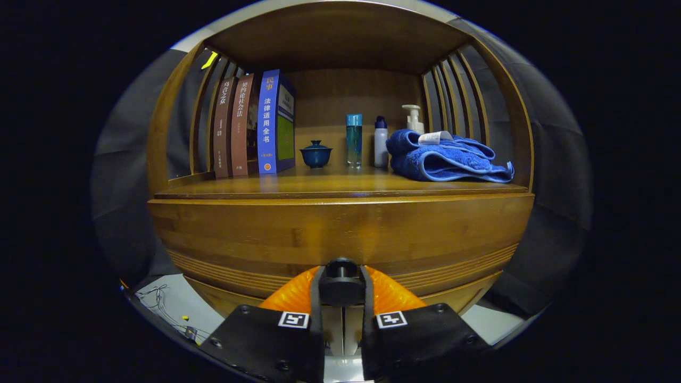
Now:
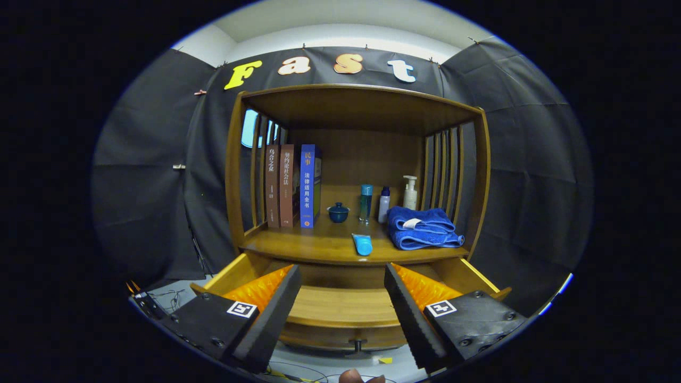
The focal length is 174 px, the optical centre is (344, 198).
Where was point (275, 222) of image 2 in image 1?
[223, 168]
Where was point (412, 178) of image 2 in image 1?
[413, 108]
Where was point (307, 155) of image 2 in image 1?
[269, 80]
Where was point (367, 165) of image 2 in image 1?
[353, 102]
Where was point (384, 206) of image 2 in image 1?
[381, 141]
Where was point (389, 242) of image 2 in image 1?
[399, 176]
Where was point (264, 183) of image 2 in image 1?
[212, 122]
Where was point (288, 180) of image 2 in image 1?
[243, 110]
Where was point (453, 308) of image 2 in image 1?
on the gripper
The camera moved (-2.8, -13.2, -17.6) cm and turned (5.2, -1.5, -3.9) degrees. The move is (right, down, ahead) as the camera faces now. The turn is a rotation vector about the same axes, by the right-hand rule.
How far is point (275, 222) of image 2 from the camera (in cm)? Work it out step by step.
Match in image 1: (223, 168)
Lens distortion: too large to triangulate
Depth ≈ 47.0 cm
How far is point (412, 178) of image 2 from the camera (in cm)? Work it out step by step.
Match in image 1: (413, 108)
Lens distortion: too large to triangulate
Depth ≈ 53.6 cm
